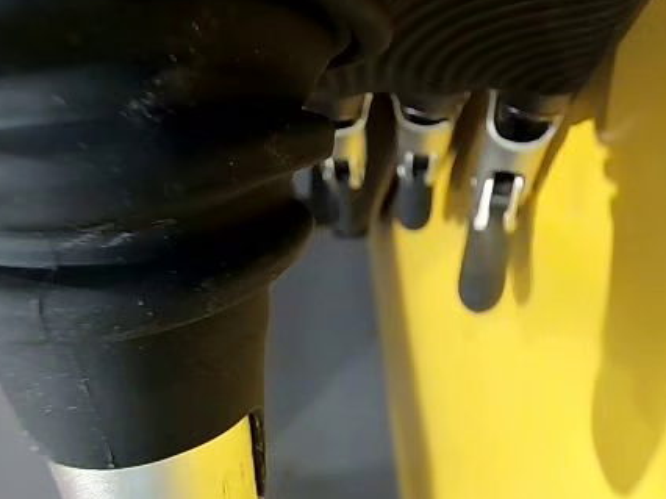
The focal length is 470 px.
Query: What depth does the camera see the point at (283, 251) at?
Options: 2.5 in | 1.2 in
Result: 2.5 in
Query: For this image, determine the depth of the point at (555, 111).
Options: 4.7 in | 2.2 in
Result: 4.7 in
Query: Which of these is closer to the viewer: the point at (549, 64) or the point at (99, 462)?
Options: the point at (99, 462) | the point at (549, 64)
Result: the point at (99, 462)
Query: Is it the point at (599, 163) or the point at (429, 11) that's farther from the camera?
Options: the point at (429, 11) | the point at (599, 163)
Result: the point at (599, 163)
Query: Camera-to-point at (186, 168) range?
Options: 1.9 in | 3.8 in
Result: 1.9 in
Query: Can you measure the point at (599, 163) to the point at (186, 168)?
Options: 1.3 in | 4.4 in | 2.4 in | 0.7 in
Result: 4.4 in
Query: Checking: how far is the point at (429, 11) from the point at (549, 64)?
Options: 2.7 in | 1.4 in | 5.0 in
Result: 1.4 in
